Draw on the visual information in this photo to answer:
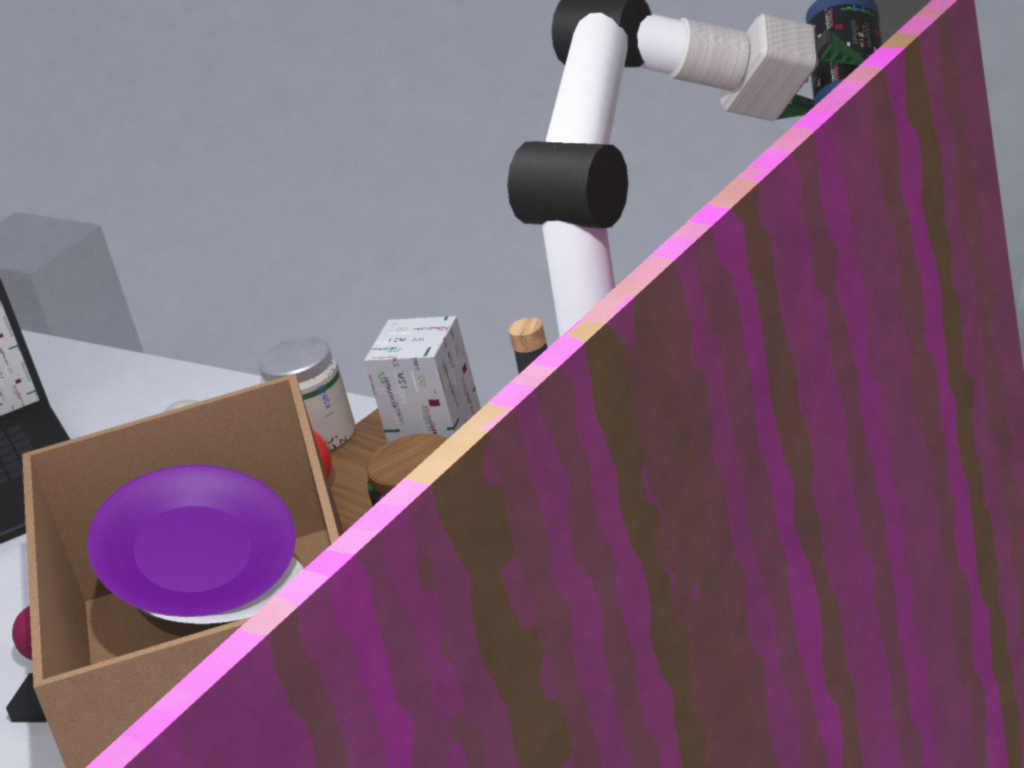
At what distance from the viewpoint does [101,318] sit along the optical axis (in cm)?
395.6

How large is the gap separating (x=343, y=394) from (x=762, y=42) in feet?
1.856

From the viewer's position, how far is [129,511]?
2.203 meters

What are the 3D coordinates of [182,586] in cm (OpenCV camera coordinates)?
(-28.9, 17.8, 215.1)

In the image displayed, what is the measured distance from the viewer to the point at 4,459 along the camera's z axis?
2.579 metres

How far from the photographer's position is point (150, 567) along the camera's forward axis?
7.103 feet

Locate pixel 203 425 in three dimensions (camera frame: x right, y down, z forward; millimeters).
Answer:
(-285, 38, 2258)

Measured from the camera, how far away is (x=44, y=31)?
233.51 inches

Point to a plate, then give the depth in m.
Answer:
(191, 540), 2.191 m

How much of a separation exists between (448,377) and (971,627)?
20.46 inches

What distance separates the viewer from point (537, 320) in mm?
2116

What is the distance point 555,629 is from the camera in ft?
5.061

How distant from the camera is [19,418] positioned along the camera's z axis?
2652 mm

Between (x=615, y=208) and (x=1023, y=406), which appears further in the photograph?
(x=1023, y=406)

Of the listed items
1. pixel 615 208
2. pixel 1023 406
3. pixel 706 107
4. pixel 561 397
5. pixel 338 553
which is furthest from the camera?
pixel 706 107

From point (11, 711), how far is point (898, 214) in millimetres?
914

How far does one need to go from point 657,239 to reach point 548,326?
0.310 metres

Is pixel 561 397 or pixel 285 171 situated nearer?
pixel 561 397
